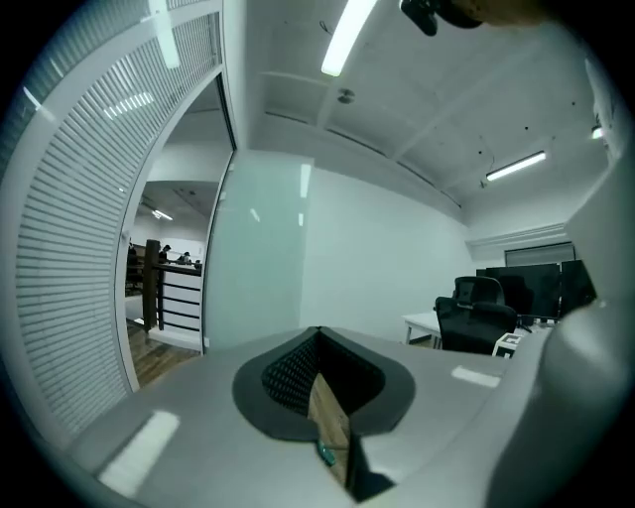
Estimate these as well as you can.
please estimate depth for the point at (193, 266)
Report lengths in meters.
approximately 1.587 m
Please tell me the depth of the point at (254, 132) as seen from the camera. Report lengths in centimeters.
approximately 179.3 cm
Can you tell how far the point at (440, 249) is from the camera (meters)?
approximately 2.412 m
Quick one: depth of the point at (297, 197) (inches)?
approximately 58.7 in
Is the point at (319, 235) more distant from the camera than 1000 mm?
yes
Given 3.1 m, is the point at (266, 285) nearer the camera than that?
yes
